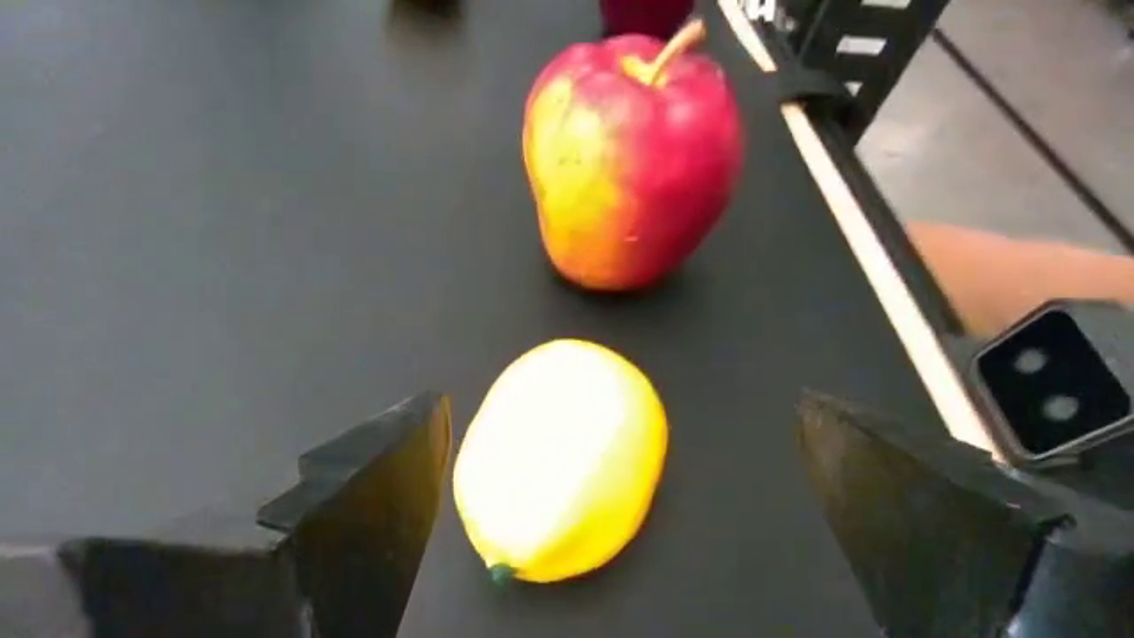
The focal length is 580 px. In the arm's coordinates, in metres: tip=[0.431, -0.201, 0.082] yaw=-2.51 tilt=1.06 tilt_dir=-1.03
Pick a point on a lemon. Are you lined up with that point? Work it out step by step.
Lemon: pixel (560, 458)
Spot straight below the gripper: (591, 502)
Gap right in the image ≈ -0.008 m
Gap up in the image ≈ 0.010 m
Image right, in the arm's axes = (cos(yaw), sin(yaw)) = (cos(-2.51), sin(-2.51)) = (-0.807, -0.590)
Image up, in the arm's axes = (-sin(yaw), cos(yaw)) = (0.590, -0.807)
Move = gap right × image right + gap up × image up = -0.008 × (-0.807, -0.590) + 0.010 × (0.590, -0.807) = (0.012, -0.003) m
Target = tip + move = (0.431, -0.201) + (0.012, -0.003) = (0.443, -0.204) m
Length of the move = √(0.012² + (-0.003)²) = 0.012 m
Lined up (within 0.02 m)? 0.012 < 0.02, so yes
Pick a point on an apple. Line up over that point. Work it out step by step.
Apple: pixel (631, 112)
Spot straight below the gripper: (591, 502)
Gap right in the image ≈ 0.007 m
Gap up in the image ≈ 0.100 m
Image right, in the arm's axes = (cos(yaw), sin(yaw)) = (cos(-2.51), sin(-2.51)) = (-0.807, -0.590)
Image up, in the arm's axes = (-sin(yaw), cos(yaw)) = (0.590, -0.807)
Move = gap right × image right + gap up × image up = 0.007 × (-0.807, -0.590) + 0.100 × (0.590, -0.807) = (0.053, -0.085) m
Target = tip + move = (0.431, -0.201) + (0.053, -0.085) = (0.484, -0.286) m
Length of the move = √(0.053² + (-0.085)²) = 0.100 m
Lined up to begin with (within 0.02 m)? 0.100 ≥ 0.02, so no
